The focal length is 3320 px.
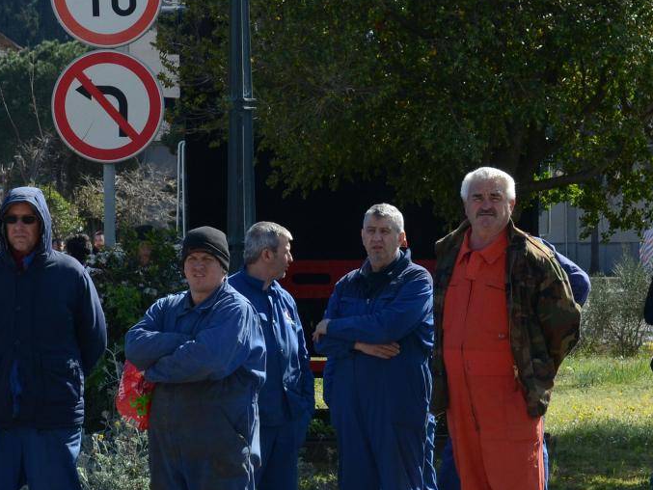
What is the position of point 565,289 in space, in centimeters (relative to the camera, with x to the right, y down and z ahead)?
(108, 20, 1500)

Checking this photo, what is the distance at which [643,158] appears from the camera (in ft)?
92.1

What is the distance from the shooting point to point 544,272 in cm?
1506

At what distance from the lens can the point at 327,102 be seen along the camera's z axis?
25152 millimetres

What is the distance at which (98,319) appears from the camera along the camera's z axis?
15.6 m

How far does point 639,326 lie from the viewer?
170 ft

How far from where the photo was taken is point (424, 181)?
1069 inches

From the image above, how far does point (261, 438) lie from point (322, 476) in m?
7.23

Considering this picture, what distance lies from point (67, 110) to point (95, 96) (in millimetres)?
178

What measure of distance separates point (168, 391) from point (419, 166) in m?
13.1

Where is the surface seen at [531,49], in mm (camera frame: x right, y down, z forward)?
(1572, -1496, 25373)

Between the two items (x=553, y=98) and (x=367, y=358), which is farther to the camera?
(x=553, y=98)

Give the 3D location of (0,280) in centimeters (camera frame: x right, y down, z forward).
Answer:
(-150, 16, 1535)

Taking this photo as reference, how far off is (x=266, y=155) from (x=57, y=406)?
14143mm

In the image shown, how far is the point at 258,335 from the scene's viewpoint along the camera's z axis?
14.4m

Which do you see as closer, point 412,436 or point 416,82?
point 412,436

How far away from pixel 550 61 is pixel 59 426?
10891 mm

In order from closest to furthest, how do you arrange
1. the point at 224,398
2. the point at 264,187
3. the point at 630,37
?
1. the point at 224,398
2. the point at 630,37
3. the point at 264,187

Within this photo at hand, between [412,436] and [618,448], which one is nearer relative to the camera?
[412,436]

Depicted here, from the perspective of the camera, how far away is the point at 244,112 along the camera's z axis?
17.9 metres

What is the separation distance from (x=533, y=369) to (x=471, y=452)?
638 mm

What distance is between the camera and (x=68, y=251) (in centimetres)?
2460

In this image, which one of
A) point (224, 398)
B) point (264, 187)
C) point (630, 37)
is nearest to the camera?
point (224, 398)
